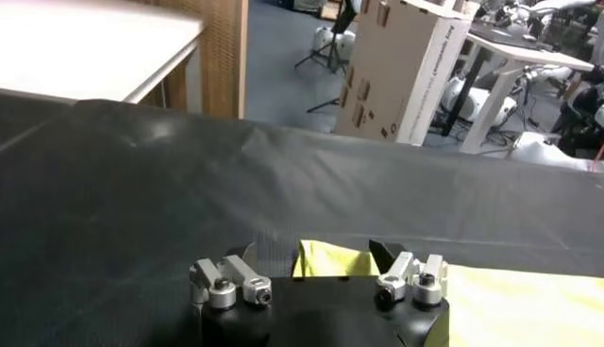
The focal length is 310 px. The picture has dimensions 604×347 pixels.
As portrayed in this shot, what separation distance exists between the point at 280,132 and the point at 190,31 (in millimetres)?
505

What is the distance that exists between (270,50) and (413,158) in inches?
131.83

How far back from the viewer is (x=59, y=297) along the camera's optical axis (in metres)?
0.18

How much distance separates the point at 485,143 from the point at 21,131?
2.63 metres

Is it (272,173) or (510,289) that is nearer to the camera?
(510,289)

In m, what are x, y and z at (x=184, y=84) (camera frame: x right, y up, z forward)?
(-0.339, 0.260, 0.890)

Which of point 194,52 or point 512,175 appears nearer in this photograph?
point 512,175

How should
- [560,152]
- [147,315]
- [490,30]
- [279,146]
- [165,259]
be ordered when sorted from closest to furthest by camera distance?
[147,315] < [165,259] < [279,146] < [490,30] < [560,152]

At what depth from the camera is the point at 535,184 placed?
1.219ft

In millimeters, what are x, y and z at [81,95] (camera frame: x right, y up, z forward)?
(-276, 99, 384)

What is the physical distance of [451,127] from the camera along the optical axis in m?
2.25

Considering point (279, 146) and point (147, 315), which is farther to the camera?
point (279, 146)

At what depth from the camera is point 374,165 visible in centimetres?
34.5

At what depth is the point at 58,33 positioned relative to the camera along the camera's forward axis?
542 millimetres

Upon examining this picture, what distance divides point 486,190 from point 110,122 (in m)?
0.42

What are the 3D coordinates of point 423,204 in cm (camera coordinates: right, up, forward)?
(11.9, -2.9, 30.4)

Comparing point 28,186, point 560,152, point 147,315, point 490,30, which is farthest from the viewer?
point 560,152

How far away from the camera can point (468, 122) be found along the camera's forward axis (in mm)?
2557

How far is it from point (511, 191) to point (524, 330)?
0.19 metres

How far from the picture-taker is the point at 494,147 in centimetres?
230.4

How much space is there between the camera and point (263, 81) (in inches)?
104.04

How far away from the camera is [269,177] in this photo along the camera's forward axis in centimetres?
29.9

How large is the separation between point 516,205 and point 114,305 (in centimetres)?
37.4
